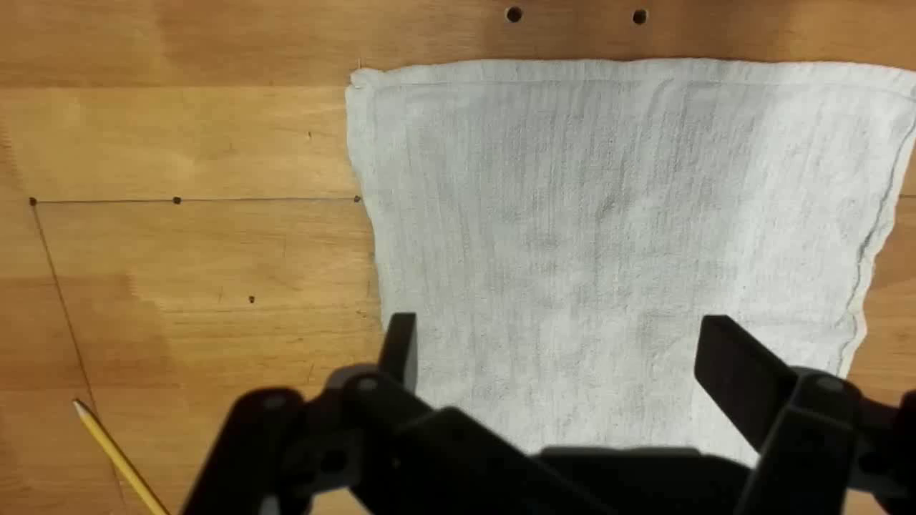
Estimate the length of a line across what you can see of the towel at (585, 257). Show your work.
Real size ≈ 36.7 cm
Edges: (375, 252), (873, 264)
Size in the image = √((873 - 375)² + (264 - 252)²) = 498 px
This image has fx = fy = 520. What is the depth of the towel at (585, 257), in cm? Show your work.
Distance from the camera = focal length × real size / size in the image = 520 × 36.7 / 498 = 38.3 cm
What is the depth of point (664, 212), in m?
0.38
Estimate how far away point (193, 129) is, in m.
0.36
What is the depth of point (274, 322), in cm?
40.9
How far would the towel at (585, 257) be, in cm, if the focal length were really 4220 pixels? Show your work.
Distance from the camera = focal length × real size / size in the image = 4220 × 36.7 / 498 = 311.0 cm
